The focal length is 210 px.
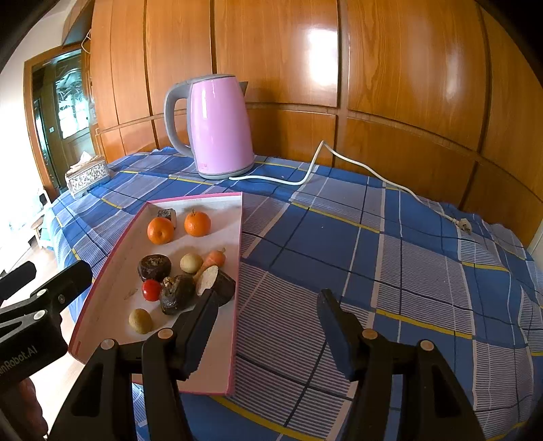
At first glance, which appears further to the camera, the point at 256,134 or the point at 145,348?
the point at 256,134

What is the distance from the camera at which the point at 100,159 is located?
52.0 centimetres

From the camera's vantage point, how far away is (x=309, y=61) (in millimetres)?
371

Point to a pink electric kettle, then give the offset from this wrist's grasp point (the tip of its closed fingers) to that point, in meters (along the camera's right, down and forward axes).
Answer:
(217,129), offset (-0.106, -0.265, 0.263)

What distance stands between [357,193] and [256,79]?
412mm

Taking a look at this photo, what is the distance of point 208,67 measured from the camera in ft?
1.574

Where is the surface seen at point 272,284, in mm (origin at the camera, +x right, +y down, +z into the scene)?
(7, 55, 238)

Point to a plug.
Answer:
(464, 225)

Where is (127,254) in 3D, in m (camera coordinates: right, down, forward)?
(-0.217, 0.027, 0.272)

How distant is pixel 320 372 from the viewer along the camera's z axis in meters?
0.155

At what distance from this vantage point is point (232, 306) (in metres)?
0.211

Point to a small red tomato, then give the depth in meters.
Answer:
(151, 290), 0.200 meters

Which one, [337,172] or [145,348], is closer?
[145,348]

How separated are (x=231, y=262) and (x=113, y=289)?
172 mm

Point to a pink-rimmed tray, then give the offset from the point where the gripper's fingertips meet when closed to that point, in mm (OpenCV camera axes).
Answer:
[109,305], offset (-204, 52, 72)

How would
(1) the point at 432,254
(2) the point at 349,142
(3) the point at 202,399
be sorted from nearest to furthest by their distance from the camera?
(3) the point at 202,399
(1) the point at 432,254
(2) the point at 349,142

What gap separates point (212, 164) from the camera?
43.7 cm

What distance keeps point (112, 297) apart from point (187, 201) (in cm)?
20.6

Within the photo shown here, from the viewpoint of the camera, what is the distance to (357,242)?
0.977ft

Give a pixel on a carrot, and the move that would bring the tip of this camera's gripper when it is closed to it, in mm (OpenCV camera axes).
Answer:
(214, 259), offset (-62, -10, 110)

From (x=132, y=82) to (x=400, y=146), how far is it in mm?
1086

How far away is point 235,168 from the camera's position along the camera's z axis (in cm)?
45.3
